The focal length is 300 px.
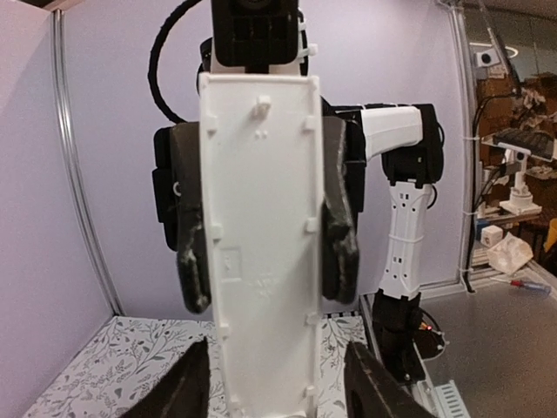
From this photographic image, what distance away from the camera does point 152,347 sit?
62.0 centimetres

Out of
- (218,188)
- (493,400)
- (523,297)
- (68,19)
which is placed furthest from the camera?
(68,19)

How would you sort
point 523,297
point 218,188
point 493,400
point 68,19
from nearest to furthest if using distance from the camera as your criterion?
point 218,188
point 493,400
point 523,297
point 68,19

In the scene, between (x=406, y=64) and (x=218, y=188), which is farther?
(x=406, y=64)

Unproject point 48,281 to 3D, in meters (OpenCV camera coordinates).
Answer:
(-0.567, 0.190, 0.571)

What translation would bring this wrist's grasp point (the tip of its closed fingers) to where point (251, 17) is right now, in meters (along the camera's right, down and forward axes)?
(-0.010, -0.129, 0.012)

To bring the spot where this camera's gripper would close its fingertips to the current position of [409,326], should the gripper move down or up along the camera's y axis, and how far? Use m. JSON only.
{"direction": "down", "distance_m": 0.158}

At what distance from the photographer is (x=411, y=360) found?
18.35 inches

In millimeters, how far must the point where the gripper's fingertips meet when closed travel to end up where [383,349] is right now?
509

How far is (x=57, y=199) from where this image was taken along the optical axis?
2.118 feet

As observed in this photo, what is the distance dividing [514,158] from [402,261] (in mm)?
511

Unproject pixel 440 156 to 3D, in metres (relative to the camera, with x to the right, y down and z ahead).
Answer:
(0.257, -0.077, 0.412)

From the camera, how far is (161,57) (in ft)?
2.016

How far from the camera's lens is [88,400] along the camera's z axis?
440mm

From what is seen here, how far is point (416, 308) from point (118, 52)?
873 mm

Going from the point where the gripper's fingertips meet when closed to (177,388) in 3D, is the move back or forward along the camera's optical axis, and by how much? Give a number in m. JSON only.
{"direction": "back", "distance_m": 0.026}

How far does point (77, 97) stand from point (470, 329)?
1132 millimetres

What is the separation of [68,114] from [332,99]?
2.326 feet

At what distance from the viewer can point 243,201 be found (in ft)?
0.244

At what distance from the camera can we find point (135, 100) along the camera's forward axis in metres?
0.647

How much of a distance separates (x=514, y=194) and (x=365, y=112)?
3.810ft

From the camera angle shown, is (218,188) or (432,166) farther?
(432,166)

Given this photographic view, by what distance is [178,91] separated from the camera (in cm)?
63.4

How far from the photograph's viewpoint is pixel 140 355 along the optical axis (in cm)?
59.0

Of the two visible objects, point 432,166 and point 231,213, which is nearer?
point 231,213

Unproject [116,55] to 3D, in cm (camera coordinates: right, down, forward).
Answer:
(-41.0, -38.4, 61.8)

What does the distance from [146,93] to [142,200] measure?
0.272m
